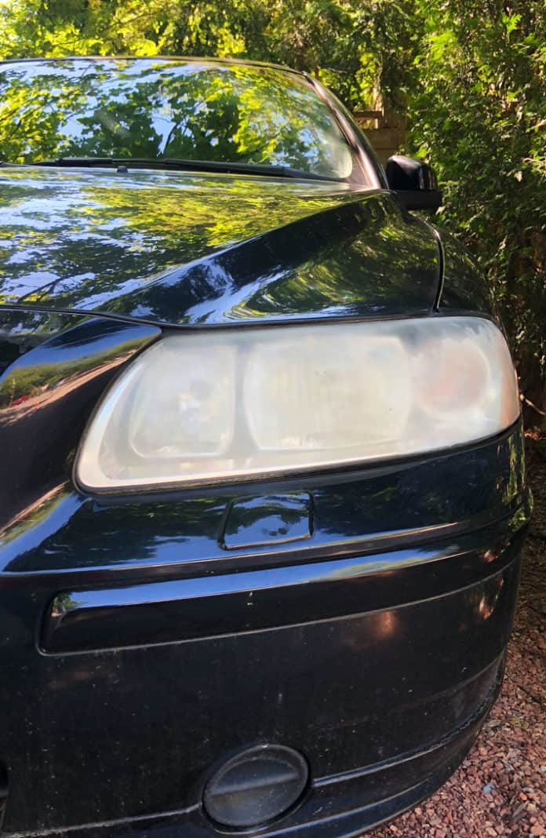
Find the distance between the cloudy headlight lens at pixel (297, 402) and the camera. I need it in m. -> 1.43
Work out how far the round fog light cover is from the camera's viewpoint. I need it in m. -> 1.42
Give the depth of pixel (21, 539) relative to the camera. I need it in m. -> 1.33
Tell me the distance from the viewpoint to pixel (34, 670). I need it in m. -> 1.31
Measure how far the round fog light cover at pixel (256, 786) and the cloudy headlight lens at pixel (297, 402) are from each other. I need it in m. -> 0.48
dist pixel (125, 632) to pixel (458, 563)? I need it in m. -> 0.43
Camera-to-pixel (458, 563) range? I need it in m. -> 1.44
